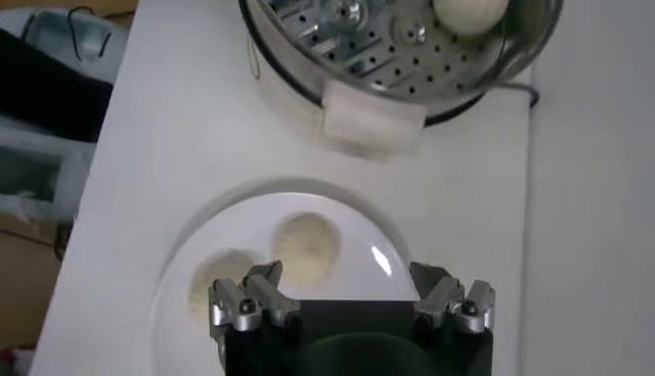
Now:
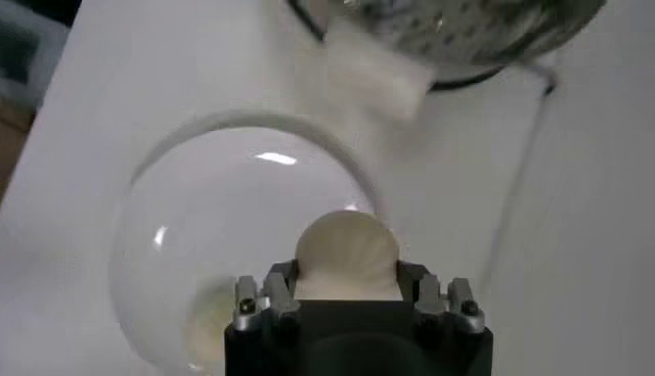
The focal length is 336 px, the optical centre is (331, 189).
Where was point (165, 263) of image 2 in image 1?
hidden
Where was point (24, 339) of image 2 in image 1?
out of view
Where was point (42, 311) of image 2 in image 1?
out of view
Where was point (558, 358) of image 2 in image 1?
out of view
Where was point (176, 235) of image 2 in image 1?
hidden
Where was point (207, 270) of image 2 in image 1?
hidden
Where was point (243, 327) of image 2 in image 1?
on the gripper
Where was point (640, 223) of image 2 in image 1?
out of view
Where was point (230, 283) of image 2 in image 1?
hidden
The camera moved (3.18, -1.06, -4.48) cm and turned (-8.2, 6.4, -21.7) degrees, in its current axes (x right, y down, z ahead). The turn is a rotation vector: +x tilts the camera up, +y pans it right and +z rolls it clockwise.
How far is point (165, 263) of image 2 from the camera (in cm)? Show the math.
Match in image 1: hidden, so can't triangulate
Depth by eye ≈ 43.1 cm
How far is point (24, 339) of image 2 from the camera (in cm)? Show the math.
Match in image 1: out of view, so can't triangulate
Depth by eye ≈ 39.8 cm
